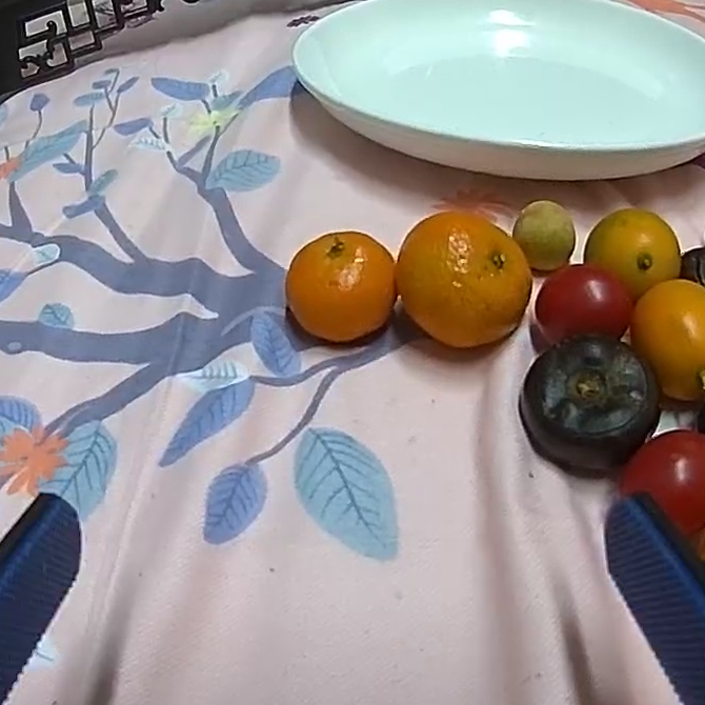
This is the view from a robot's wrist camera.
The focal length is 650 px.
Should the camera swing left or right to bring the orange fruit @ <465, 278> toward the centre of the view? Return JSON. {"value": "right"}
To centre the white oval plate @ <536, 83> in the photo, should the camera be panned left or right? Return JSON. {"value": "right"}
